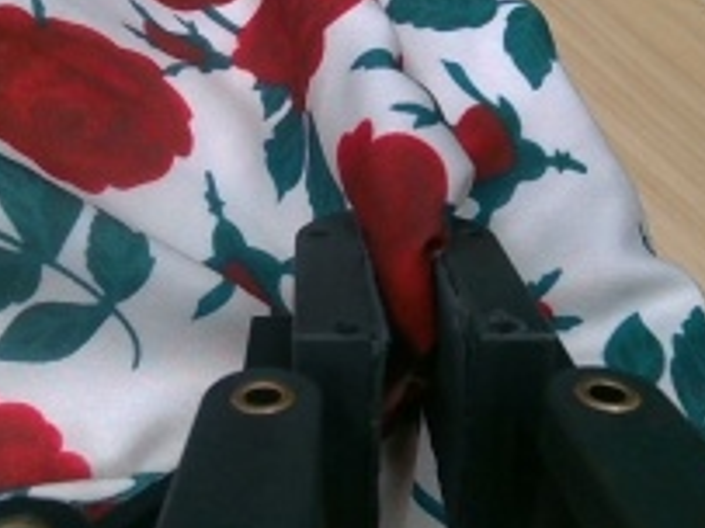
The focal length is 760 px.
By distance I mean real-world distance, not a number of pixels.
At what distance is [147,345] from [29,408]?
19mm

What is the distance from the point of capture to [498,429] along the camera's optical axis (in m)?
0.08

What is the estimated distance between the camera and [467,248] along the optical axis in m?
0.09

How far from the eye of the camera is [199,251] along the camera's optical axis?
0.13 meters

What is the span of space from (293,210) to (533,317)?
0.205 feet

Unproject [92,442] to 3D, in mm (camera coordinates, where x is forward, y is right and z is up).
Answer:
(99, -34, -23)

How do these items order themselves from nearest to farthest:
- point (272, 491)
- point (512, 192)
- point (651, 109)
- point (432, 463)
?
point (272, 491) < point (432, 463) < point (512, 192) < point (651, 109)

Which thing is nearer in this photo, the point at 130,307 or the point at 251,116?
the point at 130,307

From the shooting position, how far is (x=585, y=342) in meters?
0.10

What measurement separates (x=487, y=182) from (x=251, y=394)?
59 mm

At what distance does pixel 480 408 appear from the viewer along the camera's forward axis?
7.6cm

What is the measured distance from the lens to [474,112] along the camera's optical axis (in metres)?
0.12

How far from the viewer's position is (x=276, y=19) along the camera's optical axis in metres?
0.15

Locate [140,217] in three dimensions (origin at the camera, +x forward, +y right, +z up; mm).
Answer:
(127, -36, 8)

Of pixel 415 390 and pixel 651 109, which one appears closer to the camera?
pixel 415 390

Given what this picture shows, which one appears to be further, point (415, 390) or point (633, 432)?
point (415, 390)

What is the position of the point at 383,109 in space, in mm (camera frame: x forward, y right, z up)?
(102, 4, 21)

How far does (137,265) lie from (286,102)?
0.148 ft

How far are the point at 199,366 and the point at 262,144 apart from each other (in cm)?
4.9

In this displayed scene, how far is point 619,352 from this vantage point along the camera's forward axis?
0.326 feet

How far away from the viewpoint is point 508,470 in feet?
0.25

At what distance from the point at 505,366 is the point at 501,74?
0.06 meters

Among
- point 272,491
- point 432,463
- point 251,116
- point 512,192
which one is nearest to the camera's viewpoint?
point 272,491
